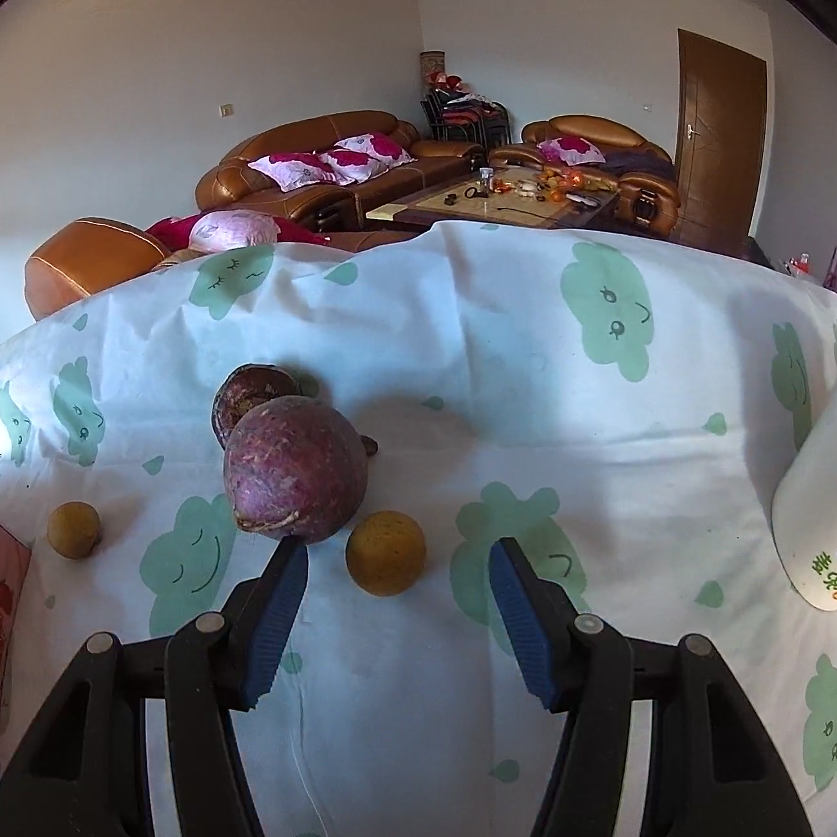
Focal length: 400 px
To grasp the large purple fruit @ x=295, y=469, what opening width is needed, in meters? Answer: ~0.046 m
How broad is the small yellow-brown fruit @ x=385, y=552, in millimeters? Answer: ~25 mm
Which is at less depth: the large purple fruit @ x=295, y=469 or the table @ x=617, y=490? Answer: the large purple fruit
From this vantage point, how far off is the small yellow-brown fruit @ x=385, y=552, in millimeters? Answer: ~112 mm
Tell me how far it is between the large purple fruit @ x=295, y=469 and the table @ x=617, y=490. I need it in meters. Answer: ~0.118 m
